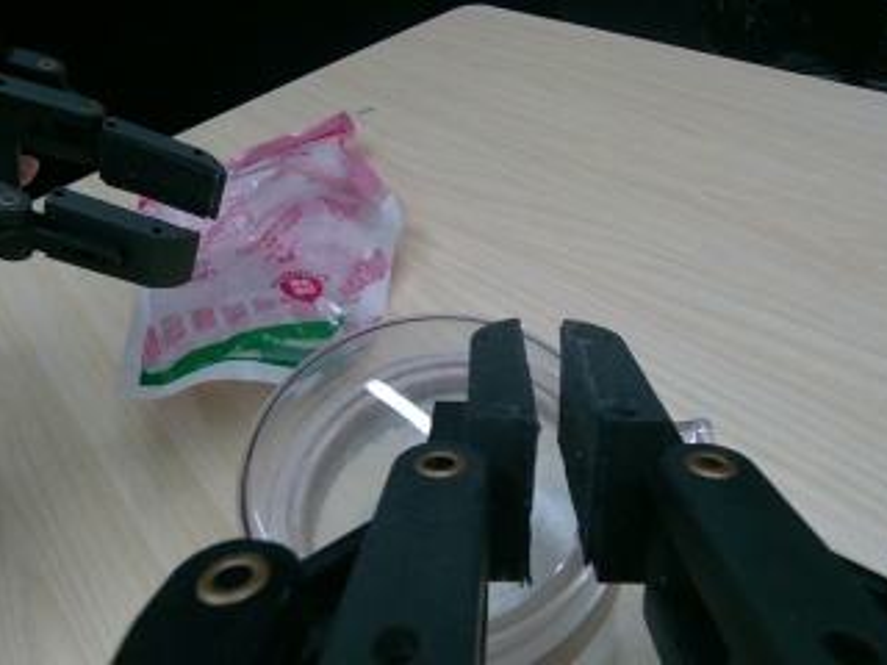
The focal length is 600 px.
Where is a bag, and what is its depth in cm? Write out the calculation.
Location: (275, 261)
Endpoints: (131, 328), (396, 202)
Span in pixels = sqrt((396 - 131)^2 + (328 - 202)^2) = 293 px
Physical span ≈ 14.7 cm
Depth = focal length * physical span / span in pixels = 600 * 14.7 / 293 = 30.1 cm
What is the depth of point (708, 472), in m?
0.068
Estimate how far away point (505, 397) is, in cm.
8.1
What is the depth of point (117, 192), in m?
0.433
